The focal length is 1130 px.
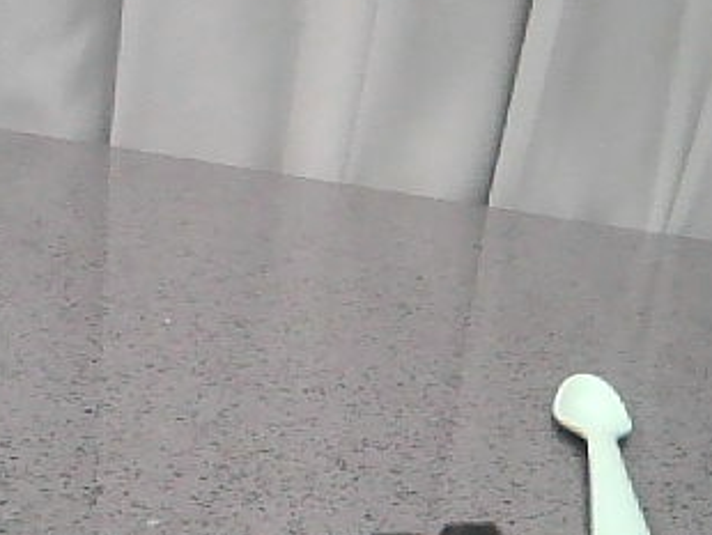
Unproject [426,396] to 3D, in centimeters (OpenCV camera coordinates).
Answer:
(3.0, 5.5, 48.7)

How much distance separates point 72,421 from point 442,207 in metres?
0.424

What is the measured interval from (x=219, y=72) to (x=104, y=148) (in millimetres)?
96

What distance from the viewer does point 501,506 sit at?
15.80 inches

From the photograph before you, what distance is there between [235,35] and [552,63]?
0.219 metres

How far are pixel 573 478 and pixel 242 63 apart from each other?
18.59 inches

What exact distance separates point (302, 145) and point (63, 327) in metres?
0.358

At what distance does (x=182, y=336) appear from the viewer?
0.514 m

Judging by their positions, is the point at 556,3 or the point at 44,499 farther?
the point at 556,3

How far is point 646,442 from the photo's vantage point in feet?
1.550

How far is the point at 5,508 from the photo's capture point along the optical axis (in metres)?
0.360

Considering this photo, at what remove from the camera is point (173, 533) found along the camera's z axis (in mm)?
357

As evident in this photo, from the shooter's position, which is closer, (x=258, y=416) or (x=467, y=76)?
(x=258, y=416)

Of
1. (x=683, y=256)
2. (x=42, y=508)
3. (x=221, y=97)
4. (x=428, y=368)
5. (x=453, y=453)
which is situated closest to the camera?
(x=42, y=508)

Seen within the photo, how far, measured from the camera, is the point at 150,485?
1.260ft

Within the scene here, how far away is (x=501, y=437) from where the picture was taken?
0.455 meters

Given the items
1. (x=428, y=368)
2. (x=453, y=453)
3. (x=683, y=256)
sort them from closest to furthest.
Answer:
(x=453, y=453) < (x=428, y=368) < (x=683, y=256)

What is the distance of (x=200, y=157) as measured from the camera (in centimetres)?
83.3

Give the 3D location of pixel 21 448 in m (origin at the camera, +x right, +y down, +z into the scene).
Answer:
(-0.114, 0.062, 0.398)

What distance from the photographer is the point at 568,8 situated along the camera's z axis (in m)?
0.775

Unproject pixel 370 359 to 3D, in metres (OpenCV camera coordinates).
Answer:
(0.007, 0.042, 0.517)

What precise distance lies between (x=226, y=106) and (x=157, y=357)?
1.204 feet
